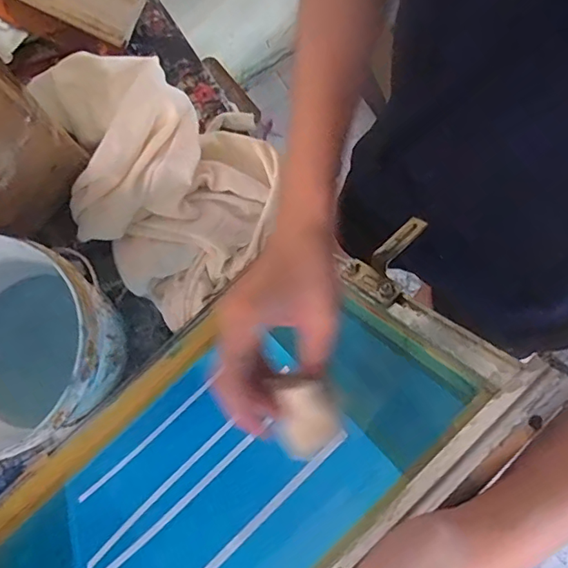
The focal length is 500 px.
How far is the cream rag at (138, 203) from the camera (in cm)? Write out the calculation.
Edge pixels: (40, 73), (241, 272)
Real size ≈ 36.4 cm
Apparent size = √((241 − 40)² + (272 − 73)²) = 283 px
Distance = focal length × real size ÷ apparent size = 500 × 36.4 ÷ 283 = 64.3 cm
